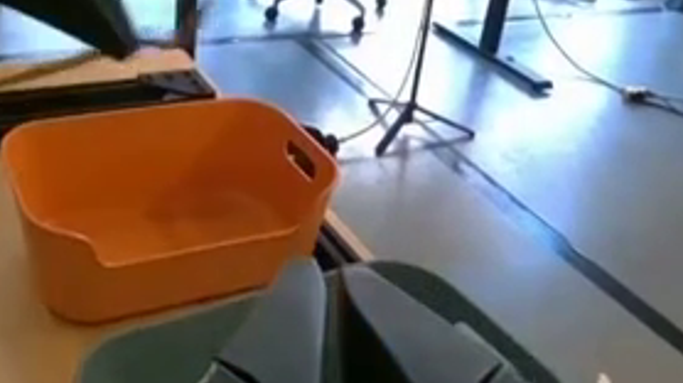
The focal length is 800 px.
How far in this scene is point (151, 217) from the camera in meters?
0.588

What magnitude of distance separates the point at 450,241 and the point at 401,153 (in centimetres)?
51.8

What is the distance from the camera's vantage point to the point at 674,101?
3.240 m

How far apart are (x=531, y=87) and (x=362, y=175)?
3.577 feet

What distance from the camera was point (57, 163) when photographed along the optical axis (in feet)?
1.782

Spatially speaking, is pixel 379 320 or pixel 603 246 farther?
pixel 603 246

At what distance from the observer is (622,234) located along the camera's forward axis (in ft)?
7.747

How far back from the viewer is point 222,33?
334.8cm

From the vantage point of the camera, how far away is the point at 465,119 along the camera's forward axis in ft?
9.582

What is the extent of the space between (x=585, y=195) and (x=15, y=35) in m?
2.096

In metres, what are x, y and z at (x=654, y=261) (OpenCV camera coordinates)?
(0.846, 0.188, 2.253)

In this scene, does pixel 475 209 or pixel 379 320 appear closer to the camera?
pixel 379 320

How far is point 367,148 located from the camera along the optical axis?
2620mm

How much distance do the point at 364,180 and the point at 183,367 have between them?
208.0 cm

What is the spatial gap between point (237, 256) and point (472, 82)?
111.56 inches

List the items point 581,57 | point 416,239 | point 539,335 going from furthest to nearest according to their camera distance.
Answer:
1. point 581,57
2. point 416,239
3. point 539,335

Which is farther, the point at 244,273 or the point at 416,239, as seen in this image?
the point at 416,239

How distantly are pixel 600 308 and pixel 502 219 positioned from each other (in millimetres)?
411

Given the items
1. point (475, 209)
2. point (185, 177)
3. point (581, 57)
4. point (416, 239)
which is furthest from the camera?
point (581, 57)

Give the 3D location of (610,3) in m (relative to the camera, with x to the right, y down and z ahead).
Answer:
(1.423, -1.005, 4.330)

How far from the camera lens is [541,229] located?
91.84 inches

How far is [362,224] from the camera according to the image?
7.355ft

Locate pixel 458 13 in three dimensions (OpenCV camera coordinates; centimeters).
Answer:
(53.9, -83.6, 375.4)
